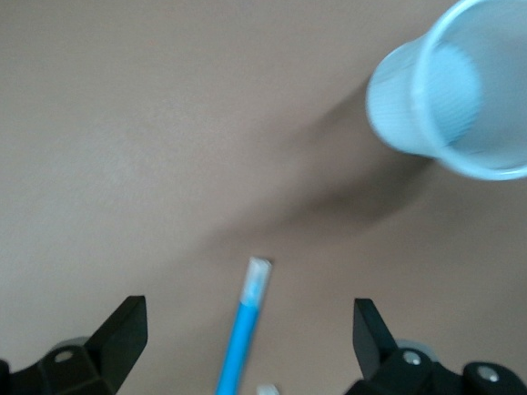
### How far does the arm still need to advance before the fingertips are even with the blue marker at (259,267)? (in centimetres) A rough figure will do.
10 cm

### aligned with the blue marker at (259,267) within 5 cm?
yep

